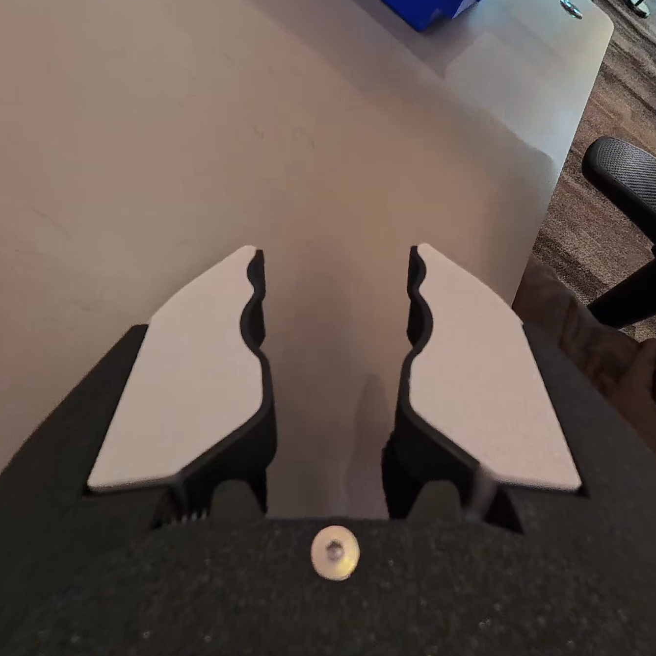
Q: From this vantage point, how far off is the bare grey table near (x=74, y=62)? I need it in centimetres.
A: Roughly 18.7 cm
Q: How far into the scene is pixel (x=431, y=96), counting from the camera? I need it in centimetres.
A: Roughly 27.9 cm
Q: what depth is pixel (x=368, y=226) at
I need it in centimetres.
A: Roughly 22.0 cm
Q: Which is farther from the spot the photo was taken from, pixel (x=567, y=258) or pixel (x=411, y=357)?
A: Pixel (x=567, y=258)
Q: Tell me how far into the scene pixel (x=588, y=287) sits, measured from the camera. I need it in centimetres.
A: Roughly 133.4 cm
